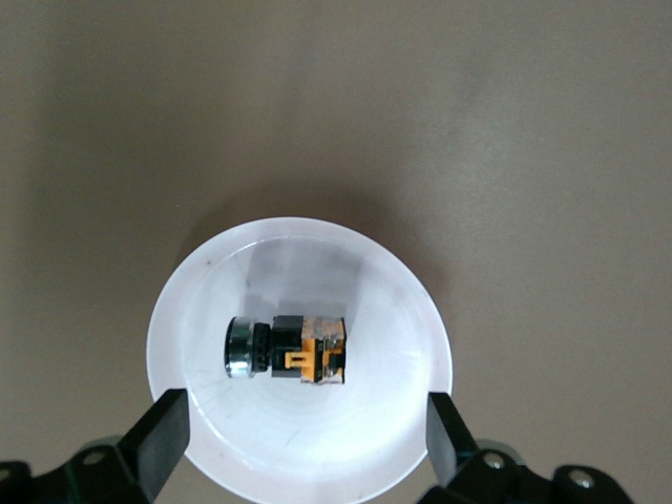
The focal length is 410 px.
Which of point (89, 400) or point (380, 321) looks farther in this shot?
point (89, 400)

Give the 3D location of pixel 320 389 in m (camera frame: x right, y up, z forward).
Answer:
(-0.011, -0.086, 0.259)

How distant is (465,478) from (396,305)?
146mm

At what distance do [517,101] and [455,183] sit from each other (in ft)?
0.18

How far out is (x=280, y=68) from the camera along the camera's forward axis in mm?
232

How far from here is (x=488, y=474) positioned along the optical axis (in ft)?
0.33

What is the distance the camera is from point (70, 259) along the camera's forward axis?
26.5 cm

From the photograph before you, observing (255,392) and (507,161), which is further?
(255,392)

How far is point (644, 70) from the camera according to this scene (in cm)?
21.3

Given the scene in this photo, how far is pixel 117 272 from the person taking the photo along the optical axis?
0.862ft

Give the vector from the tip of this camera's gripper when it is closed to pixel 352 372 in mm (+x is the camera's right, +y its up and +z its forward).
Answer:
(19, -15, 91)

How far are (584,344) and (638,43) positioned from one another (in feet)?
0.55

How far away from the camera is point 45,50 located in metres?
0.24

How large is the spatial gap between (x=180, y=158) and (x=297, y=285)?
0.345ft

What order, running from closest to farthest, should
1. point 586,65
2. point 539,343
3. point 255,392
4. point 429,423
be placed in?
point 429,423 → point 586,65 → point 539,343 → point 255,392

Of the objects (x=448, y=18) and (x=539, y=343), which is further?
(x=539, y=343)

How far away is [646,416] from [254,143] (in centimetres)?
28.7

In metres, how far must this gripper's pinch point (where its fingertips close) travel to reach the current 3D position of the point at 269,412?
0.12

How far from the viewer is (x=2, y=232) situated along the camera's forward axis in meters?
0.27

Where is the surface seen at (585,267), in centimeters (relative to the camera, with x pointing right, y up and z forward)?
(14.3, -0.8, 23.3)

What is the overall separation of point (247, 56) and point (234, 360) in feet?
0.56

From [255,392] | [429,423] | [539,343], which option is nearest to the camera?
[429,423]

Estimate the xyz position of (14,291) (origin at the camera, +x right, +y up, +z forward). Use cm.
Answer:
(-22.0, -2.6, 27.3)

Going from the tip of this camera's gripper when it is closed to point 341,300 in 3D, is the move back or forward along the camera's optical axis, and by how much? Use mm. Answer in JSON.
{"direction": "forward", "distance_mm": 84}

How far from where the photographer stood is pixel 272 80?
0.23 meters

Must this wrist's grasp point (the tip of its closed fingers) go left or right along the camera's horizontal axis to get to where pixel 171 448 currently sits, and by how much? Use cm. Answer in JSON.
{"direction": "left", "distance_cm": 4.5}

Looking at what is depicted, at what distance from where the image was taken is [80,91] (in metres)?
0.24
